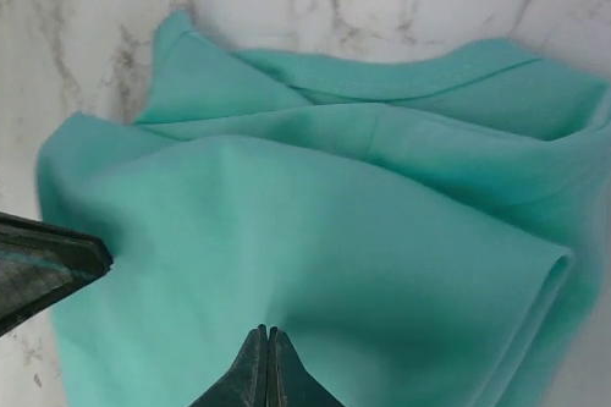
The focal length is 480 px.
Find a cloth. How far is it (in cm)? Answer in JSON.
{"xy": [403, 215], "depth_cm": 13.7}
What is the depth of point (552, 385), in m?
0.156
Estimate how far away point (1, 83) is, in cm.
32.0
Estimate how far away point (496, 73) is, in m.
0.147
